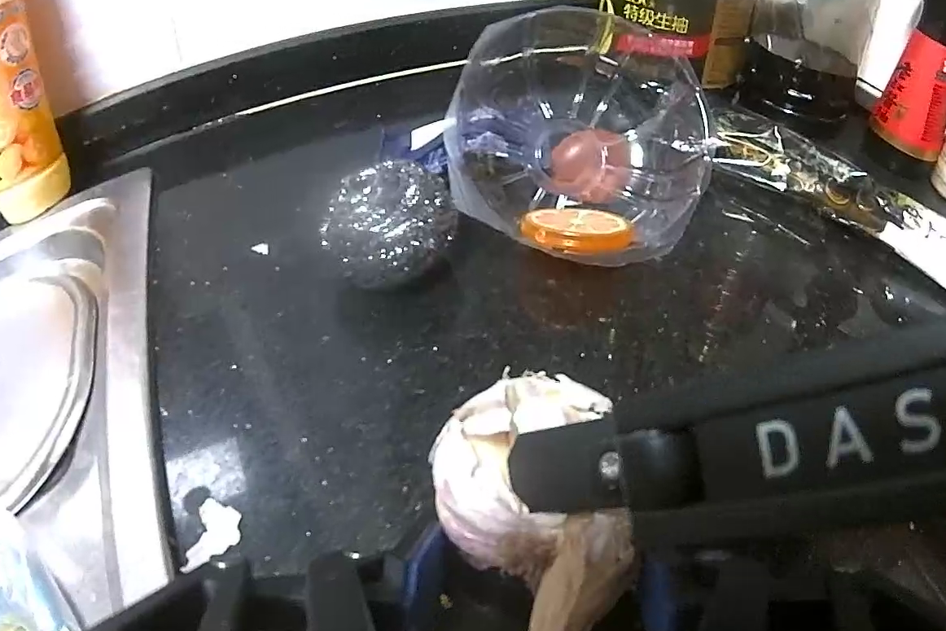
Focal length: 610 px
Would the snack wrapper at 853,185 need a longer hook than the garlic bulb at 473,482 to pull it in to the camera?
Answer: yes
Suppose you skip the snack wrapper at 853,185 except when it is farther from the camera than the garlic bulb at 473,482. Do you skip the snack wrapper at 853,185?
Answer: no
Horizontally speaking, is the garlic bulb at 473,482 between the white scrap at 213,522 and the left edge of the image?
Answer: no
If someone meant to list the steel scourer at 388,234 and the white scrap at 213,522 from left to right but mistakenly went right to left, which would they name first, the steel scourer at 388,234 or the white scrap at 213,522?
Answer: the steel scourer
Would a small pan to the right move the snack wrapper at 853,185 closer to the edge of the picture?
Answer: no
